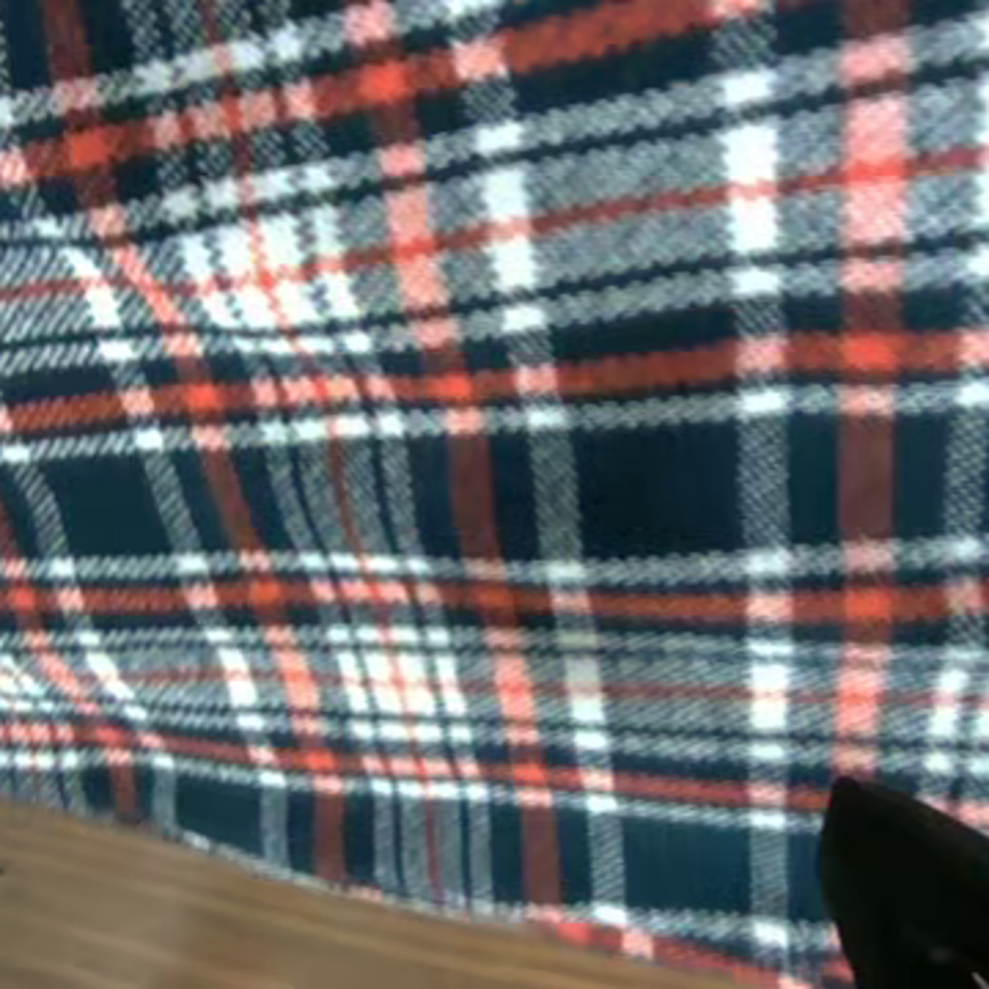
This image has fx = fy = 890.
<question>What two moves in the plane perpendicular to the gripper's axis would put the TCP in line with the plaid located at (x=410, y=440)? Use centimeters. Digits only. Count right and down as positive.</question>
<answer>-0.1, -2.6</answer>
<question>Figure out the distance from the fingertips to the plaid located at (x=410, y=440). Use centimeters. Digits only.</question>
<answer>5.1</answer>
